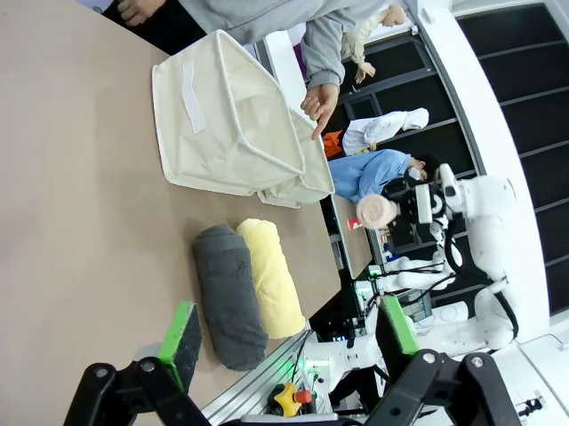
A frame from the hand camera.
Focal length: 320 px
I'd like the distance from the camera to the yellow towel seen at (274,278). 56.0 cm
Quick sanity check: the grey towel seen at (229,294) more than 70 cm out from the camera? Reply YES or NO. NO
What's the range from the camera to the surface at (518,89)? 316.2 cm
